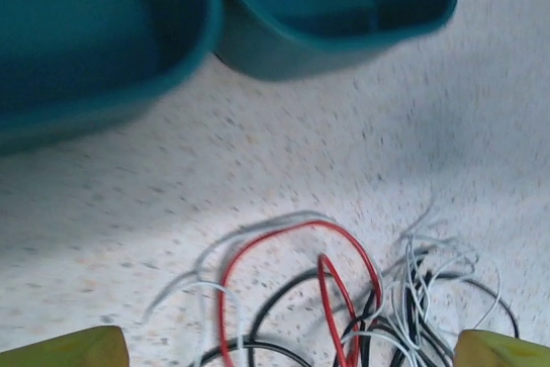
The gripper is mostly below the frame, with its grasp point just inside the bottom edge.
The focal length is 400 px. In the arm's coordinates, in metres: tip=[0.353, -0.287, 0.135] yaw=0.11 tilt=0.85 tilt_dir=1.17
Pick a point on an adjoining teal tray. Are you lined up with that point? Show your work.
Adjoining teal tray: pixel (72, 47)
Where the gripper would land, going straight down: (174, 323)
Error right in the picture ≈ -0.062 m
Error up in the picture ≈ 0.132 m
Picture right, in the arm's axes = (cos(yaw), sin(yaw)) = (cos(0.11), sin(0.11)) = (0.994, 0.110)
Picture up, in the arm's axes = (-sin(yaw), cos(yaw)) = (-0.110, 0.994)
Move = error right * picture right + error up * picture up = -0.062 * (0.994, 0.110) + 0.132 * (-0.110, 0.994) = (-0.076, 0.124) m
New position = tip + move = (0.353, -0.287) + (-0.076, 0.124) = (0.277, -0.163) m
Length of the move = sqrt((-0.076)^2 + 0.124^2) = 0.145 m
Lined up (within 0.02 m)? 0.145 >= 0.02, so no
